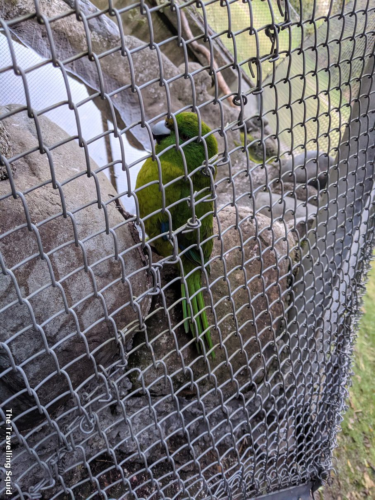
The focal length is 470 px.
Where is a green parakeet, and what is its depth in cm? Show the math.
Location: (181, 208)
Opposite edges: (171, 118), (197, 346)
Apparent size = √((197 − 171)² + (346 − 118)²) = 229 px
Actual size ≈ 20.9 cm
Distance = focal length × actual size / apparent size = 470 × 20.9 / 229 = 42.9 cm
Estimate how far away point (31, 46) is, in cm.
60.6
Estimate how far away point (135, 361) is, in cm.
42.0
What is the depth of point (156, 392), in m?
0.43
